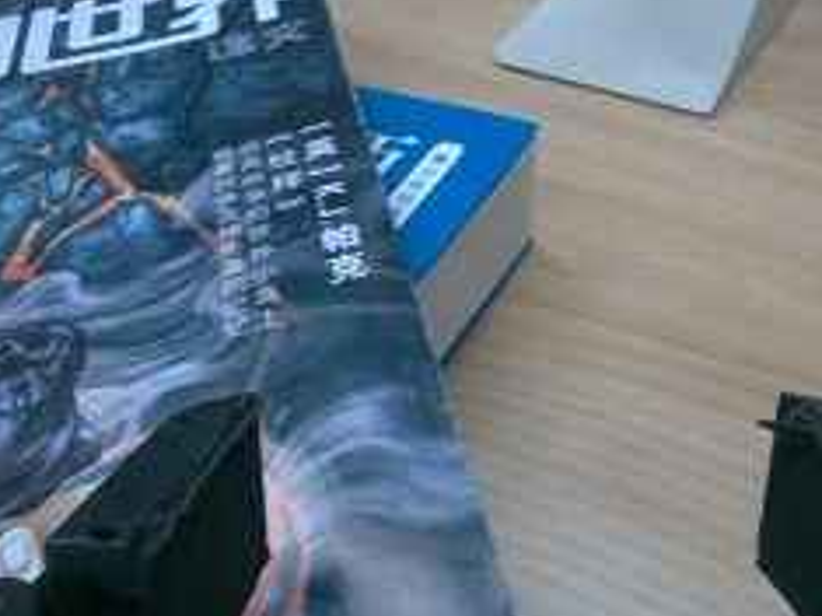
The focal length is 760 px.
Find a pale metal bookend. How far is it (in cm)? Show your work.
Pixel: (655, 36)
Edge pixels: (501, 43), (764, 43)
Size in pixels = 764 - 501 = 263 px
True size: about 9.0 cm
Distance from the camera = focal length * true size / size in pixels = 760 * 9.0 / 263 = 26.0 cm
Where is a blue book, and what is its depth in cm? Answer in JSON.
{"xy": [452, 152], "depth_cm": 18.1}
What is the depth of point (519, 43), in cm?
27.6
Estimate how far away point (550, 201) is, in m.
0.228
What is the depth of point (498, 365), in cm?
19.5
